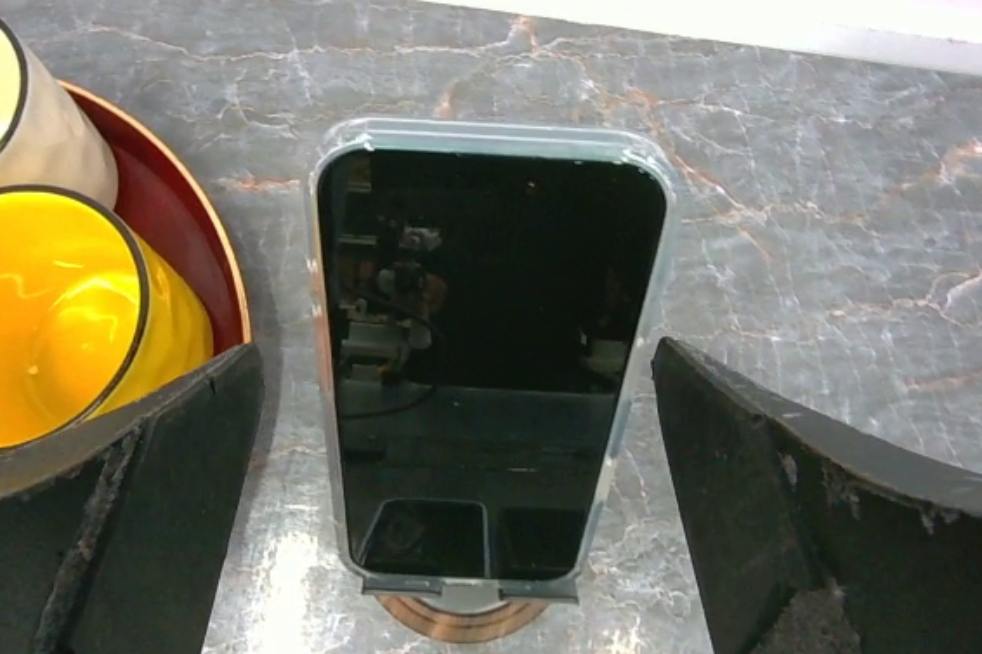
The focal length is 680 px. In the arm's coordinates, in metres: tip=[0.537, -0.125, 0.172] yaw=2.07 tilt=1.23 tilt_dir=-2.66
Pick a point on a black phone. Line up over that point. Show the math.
Black phone: at (488, 274)
Going straight down, the gripper lands at: (457, 368)
Error right in the picture ≈ 0.006 m
Error up in the picture ≈ 0.015 m
Picture right, in the arm's axes = (cos(yaw), sin(yaw)) = (cos(2.07), sin(2.07)) = (-0.479, 0.878)
Picture up, in the arm's axes = (-sin(yaw), cos(yaw)) = (-0.878, -0.479)
Move = error right × picture right + error up × picture up = 0.006 × (-0.479, 0.878) + 0.015 × (-0.878, -0.479) = (-0.016, -0.002) m
Goal = tip + move = (0.537, -0.125) + (-0.016, -0.002) = (0.521, -0.127) m
Distance to move = √((-0.016)² + (-0.002)²) = 0.016 m
Already lined up (within 0.02 m)? 0.016 < 0.02, so yes
